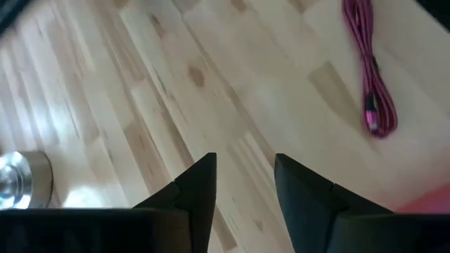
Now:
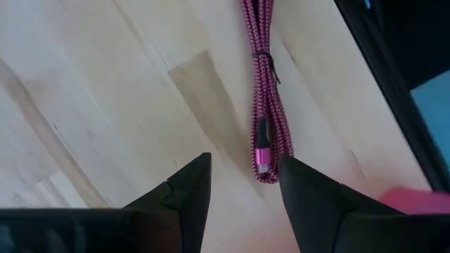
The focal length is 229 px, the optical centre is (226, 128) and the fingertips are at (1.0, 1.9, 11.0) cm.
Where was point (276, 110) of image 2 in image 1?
[380, 88]
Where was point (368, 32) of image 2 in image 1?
out of view
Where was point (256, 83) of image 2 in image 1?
[364, 74]
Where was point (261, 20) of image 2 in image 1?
[364, 32]
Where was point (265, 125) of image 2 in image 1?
[372, 98]
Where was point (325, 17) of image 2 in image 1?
[418, 22]
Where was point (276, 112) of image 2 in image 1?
[380, 89]
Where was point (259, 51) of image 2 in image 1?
[364, 54]
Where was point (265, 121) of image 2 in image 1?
[372, 95]
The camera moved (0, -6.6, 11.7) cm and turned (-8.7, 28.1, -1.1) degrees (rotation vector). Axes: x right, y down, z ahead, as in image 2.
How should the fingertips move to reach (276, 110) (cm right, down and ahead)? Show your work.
Match in image 1: (380, 88)
Lens distortion: small
Corrected for the turn = (380, 88) rotated by (8.7, -28.1, 1.1) degrees = (253, 62)
Shift in y = 62 - 110 = -48 px
Pixels from centre = 62 - 128 = -66 px
Depth = (focal length * move down - pixels from centre * move ahead) / shift = (229 * (-6.6) - (-66) * 11.7) / (-48) = (-1511.4 - (-772.2)) / (-48) = -739.2 / (-48) = 15.4 cm
Right of the camera = (x - centre x) * depth / focal length = (276 - 226) * 15.4 / 229 = 3.4 cm
Down from the camera = (y - centre y) * depth / focal length = (110 - 128) * 15.4 / 229 = -1.2 cm
Offset = (right, down, depth) - fingertips = (3.4, -1.2, 15.4) - (1.0, 1.9, 11.0) = (2.4, -3.1, 4.4) cm
Between the fingers? no
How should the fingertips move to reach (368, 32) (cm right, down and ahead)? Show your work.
Match in image 1: out of view, so can't triangulate
Depth by eye: about 17.4 cm
Right of the camera: about 10.9 cm
Down from the camera: about -7.4 cm
Offset = (right, down, depth) - fingertips = (10.9, -7.4, 17.4) - (1.0, 1.9, 11.0) = (9.9, -9.3, 6.4) cm
Between the fingers? no
